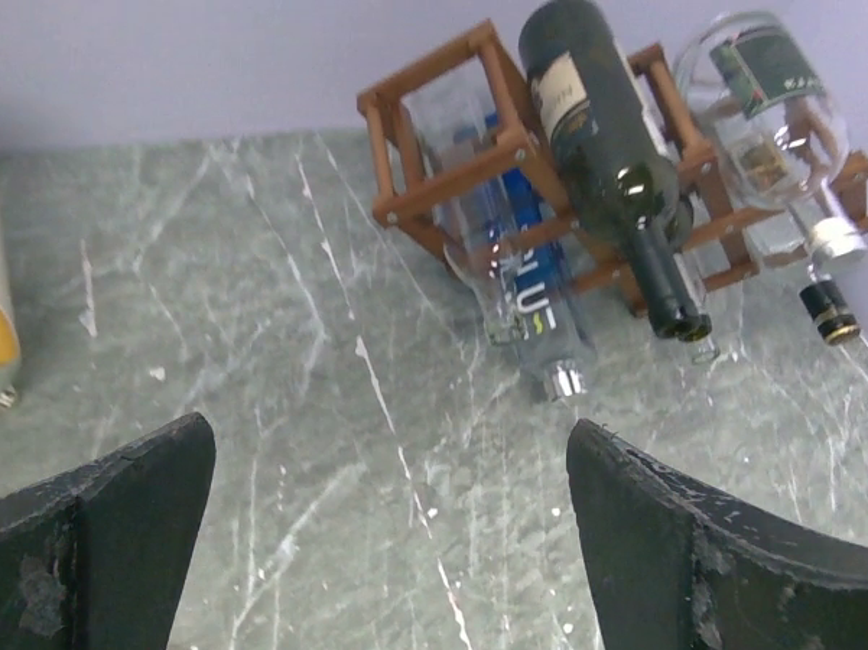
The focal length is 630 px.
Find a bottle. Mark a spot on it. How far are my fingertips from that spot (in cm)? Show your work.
Where the fingertips would meet: at (388, 424), depth ≈ 14.9 cm
Bottle: at (613, 169), depth ≈ 41.8 cm
Ahead = object depth - fingertip depth = 41.8 - 14.9 = 26.9 cm
Right of the fingertips ≈ 14.0 cm
Down from the fingertips ≈ -13.9 cm
Straight-line distance = √(ahead² + right² + down²) = √(26.9² + 14.0² + (-13.9)²) = 33.4 cm
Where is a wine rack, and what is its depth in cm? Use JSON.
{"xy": [520, 150], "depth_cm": 42.7}
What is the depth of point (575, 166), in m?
0.44
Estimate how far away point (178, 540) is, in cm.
12.6
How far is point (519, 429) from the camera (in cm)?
58.1
